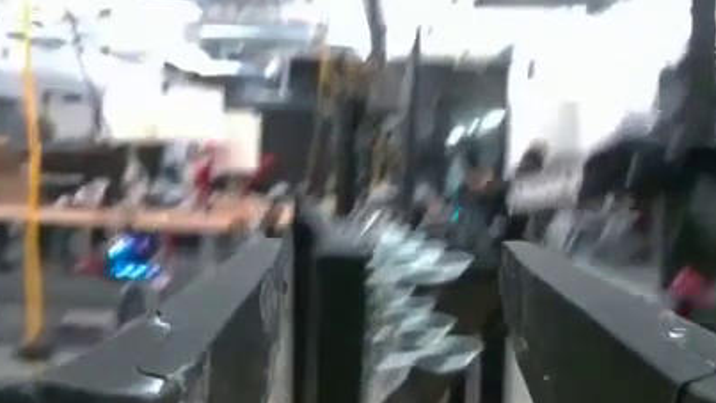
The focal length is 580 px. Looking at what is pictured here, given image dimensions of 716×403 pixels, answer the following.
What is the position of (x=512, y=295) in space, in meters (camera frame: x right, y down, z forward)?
(0.027, 0.016, 0.102)

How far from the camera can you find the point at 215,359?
0.221ft

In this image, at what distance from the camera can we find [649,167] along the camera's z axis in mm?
410

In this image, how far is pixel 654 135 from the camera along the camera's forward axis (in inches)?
16.11

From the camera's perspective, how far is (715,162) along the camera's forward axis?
1.219ft

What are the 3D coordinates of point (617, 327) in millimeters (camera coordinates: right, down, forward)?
(32, 15, 72)

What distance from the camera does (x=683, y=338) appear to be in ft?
0.224

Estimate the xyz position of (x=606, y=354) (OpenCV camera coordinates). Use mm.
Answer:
(31, 19, 74)

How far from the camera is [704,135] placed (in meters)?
0.379

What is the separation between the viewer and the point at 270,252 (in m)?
0.098

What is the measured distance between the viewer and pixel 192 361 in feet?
0.203

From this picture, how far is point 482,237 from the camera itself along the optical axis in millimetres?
647
